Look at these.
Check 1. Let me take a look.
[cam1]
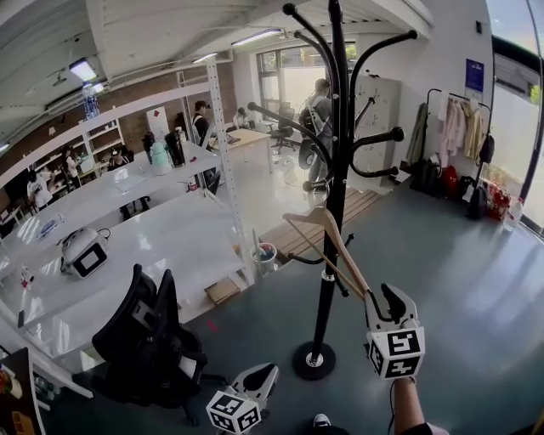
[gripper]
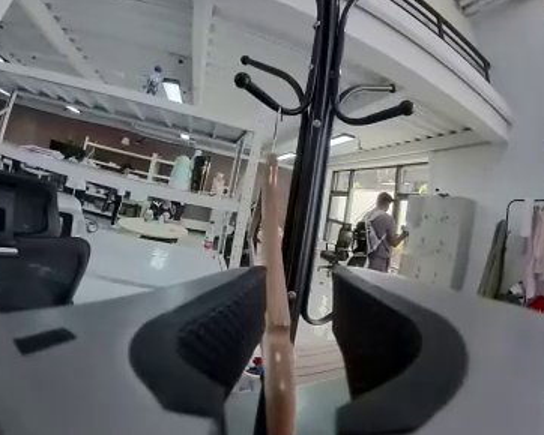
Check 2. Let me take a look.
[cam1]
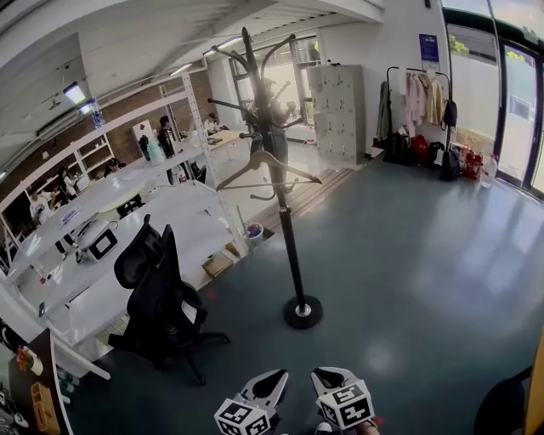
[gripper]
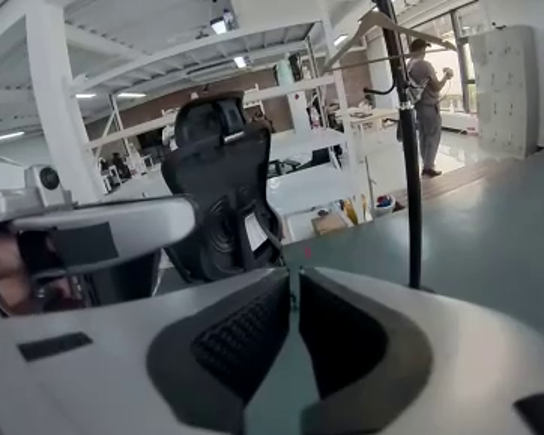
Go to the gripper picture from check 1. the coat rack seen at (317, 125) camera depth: 0.3 meters
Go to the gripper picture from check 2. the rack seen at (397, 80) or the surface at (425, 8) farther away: the surface at (425, 8)
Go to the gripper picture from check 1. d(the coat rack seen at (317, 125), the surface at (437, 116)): 3.2 meters
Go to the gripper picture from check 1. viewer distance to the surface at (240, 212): 1.2 meters
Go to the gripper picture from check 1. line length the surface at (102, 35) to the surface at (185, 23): 1.3 meters
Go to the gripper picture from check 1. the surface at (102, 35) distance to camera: 1.8 meters
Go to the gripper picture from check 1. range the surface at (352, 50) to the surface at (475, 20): 3.3 meters
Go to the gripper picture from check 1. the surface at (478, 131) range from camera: 2.0 meters
